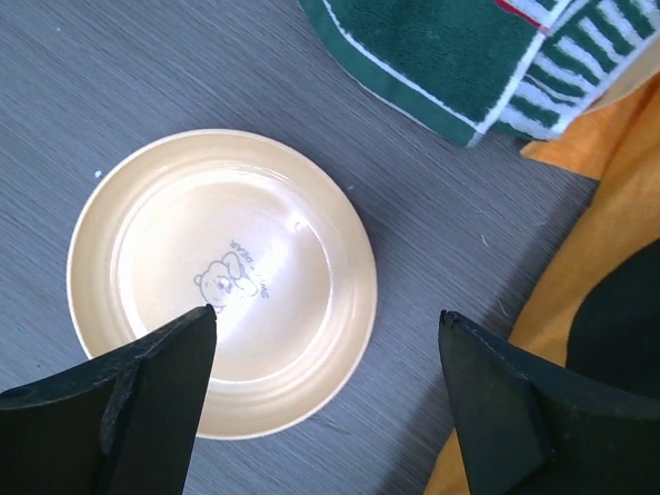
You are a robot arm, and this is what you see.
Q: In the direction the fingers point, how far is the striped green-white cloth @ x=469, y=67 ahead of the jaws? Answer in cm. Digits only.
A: 16.8
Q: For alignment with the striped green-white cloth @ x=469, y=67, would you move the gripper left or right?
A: right
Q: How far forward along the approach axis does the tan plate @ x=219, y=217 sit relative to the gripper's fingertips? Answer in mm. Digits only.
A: 129
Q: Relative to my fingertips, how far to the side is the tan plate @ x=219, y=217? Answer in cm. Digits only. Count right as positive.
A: -7.4
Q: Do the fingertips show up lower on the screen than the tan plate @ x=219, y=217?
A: yes
